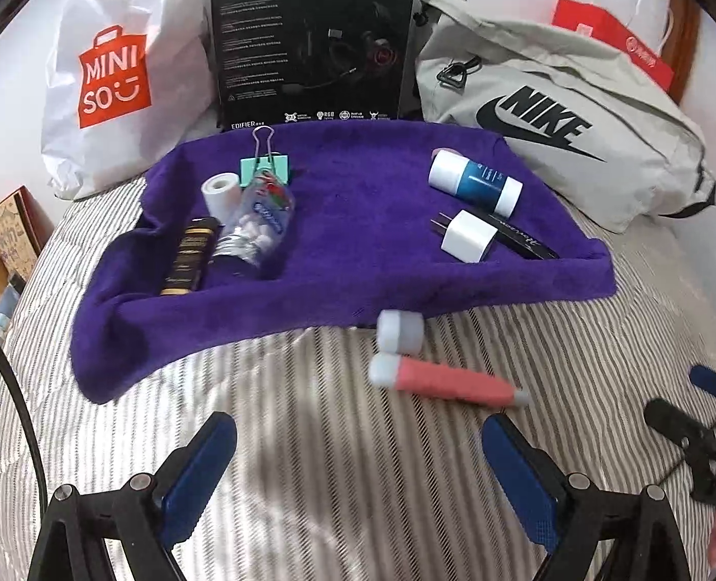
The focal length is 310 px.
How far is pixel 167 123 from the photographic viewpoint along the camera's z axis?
0.255 m

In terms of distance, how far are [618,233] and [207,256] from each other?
0.421 m

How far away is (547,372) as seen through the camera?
163 millimetres

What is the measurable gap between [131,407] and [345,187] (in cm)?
22.5

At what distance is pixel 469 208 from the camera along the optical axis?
234 millimetres

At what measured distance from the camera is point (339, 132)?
27.9 centimetres

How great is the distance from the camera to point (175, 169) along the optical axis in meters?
0.231

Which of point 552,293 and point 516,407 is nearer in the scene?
point 516,407

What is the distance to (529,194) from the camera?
0.804 feet

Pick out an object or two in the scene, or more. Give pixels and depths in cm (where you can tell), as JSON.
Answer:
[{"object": "green binder clip", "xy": [267, 162]}, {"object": "purple towel", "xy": [354, 239], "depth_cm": 21.4}, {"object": "white tape roll", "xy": [219, 196], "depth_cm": 20.2}, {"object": "slim black stick", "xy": [523, 237], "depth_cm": 21.5}, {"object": "clear candy bottle", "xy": [257, 224]}, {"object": "blue-and-white tube", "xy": [474, 183], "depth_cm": 23.0}]

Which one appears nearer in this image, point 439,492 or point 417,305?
point 439,492

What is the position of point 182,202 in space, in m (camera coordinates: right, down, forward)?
(-0.146, -0.078, 0.227)

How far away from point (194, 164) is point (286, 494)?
0.284 meters

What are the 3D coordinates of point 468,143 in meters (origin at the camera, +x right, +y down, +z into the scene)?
(0.116, -0.159, 0.293)

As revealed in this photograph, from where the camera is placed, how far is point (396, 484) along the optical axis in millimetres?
123

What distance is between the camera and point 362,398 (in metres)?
0.150

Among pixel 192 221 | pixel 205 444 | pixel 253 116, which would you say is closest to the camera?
pixel 205 444

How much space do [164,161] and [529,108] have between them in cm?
36.1
